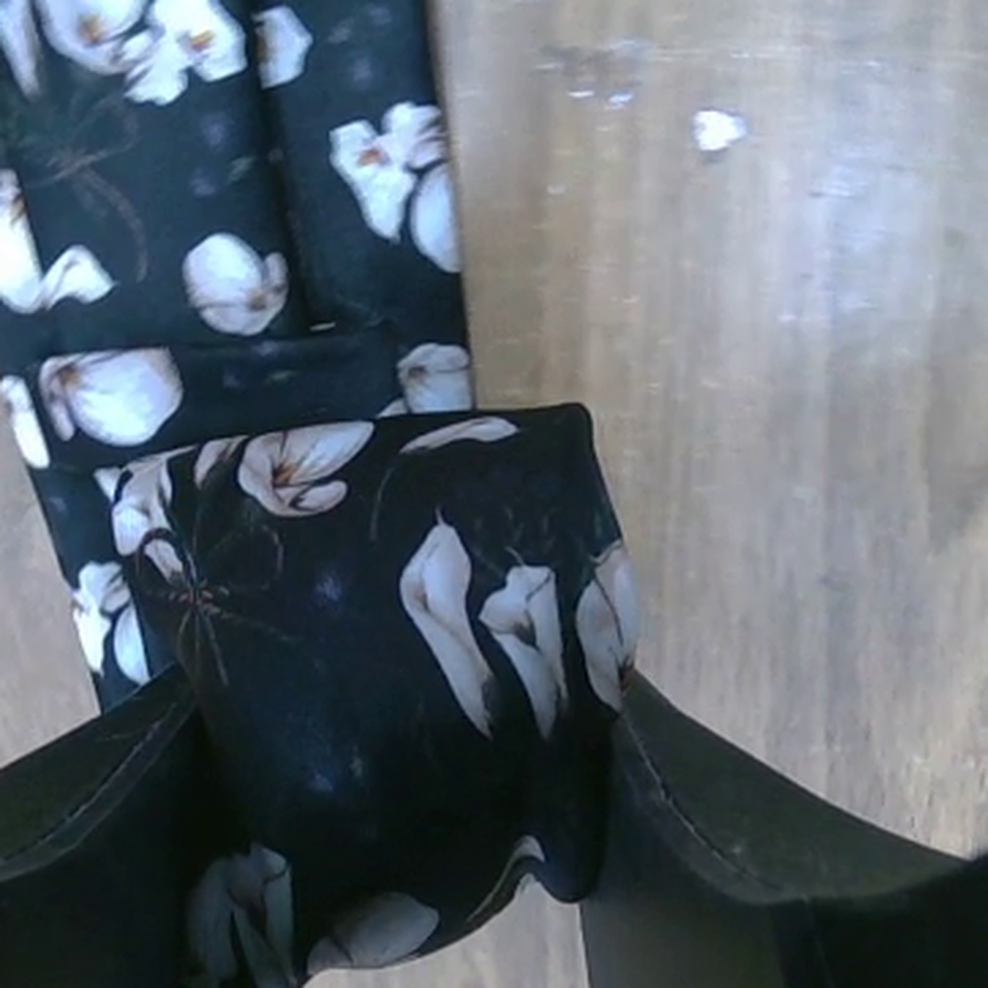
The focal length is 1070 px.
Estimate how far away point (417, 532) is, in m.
0.104
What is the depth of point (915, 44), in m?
0.125
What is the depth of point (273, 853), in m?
0.100
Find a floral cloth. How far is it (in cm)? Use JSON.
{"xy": [167, 50], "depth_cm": 11.9}
